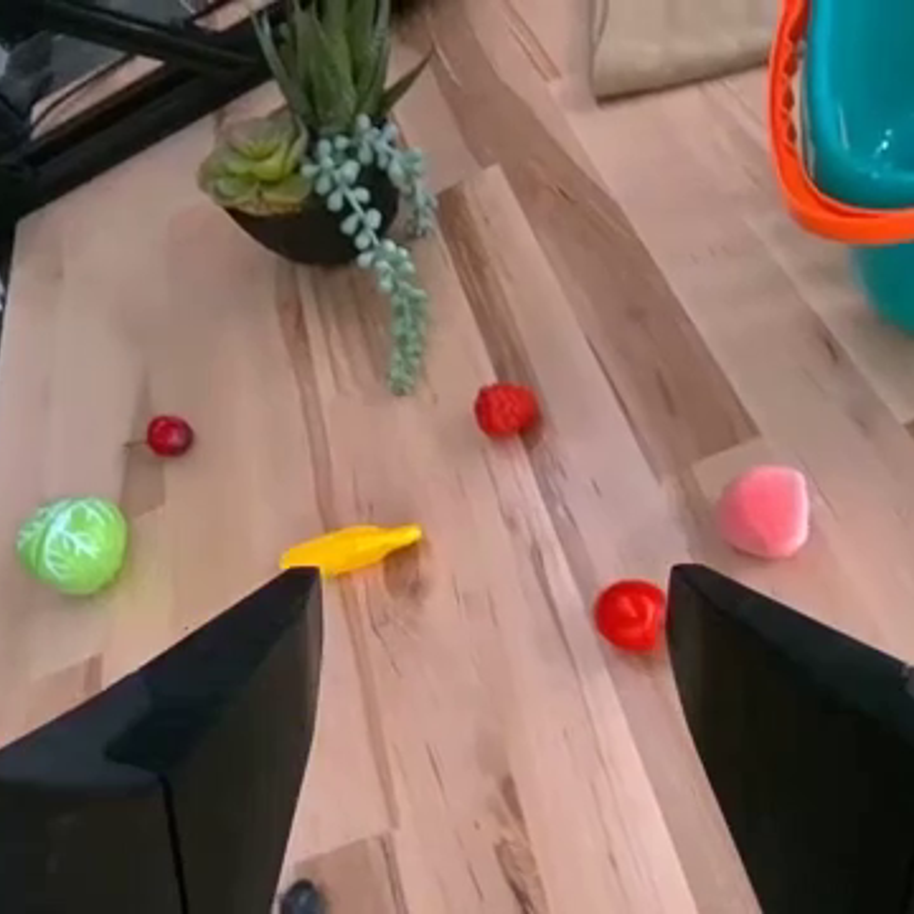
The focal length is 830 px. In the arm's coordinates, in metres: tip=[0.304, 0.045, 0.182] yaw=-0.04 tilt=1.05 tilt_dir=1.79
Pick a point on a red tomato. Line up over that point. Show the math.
Red tomato: pixel (628, 610)
Where the gripper would land: (712, 860)
Offset right in the image ≈ -0.011 m
Offset up in the image ≈ 0.077 m
Image right, in the arm's axes = (cos(yaw), sin(yaw)) = (cos(-0.04), sin(-0.04)) = (0.999, -0.040)
Image up, in the arm's axes = (-sin(yaw), cos(yaw)) = (0.040, 0.999)
Move = offset right × image right + offset up × image up = -0.011 × (0.999, -0.040) + 0.077 × (0.040, 0.999) = (-0.008, 0.077) m
Goal = tip + move = (0.304, 0.045) + (-0.008, 0.077) = (0.296, 0.122) m
Distance to move = √((-0.008)² + 0.077²) = 0.077 m
Lined up already (within 0.02 m)? 0.077 ≥ 0.02, so no
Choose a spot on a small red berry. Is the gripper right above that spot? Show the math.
Small red berry: pixel (503, 407)
Where the gripper would land: (712, 860)
Offset right in the image ≈ -0.049 m
Offset up in the image ≈ 0.175 m
Image right, in the arm's axes = (cos(yaw), sin(yaw)) = (cos(-0.04), sin(-0.04)) = (0.999, -0.040)
Image up, in the arm's axes = (-sin(yaw), cos(yaw)) = (0.040, 0.999)
Move = offset right × image right + offset up × image up = -0.049 × (0.999, -0.040) + 0.175 × (0.040, 0.999) = (-0.042, 0.177) m
Goal = tip + move = (0.304, 0.045) + (-0.042, 0.177) = (0.262, 0.222) m
Distance to move = √((-0.042)² + 0.177²) = 0.182 m
Lined up (within 0.02 m)? 0.182 ≥ 0.02, so no
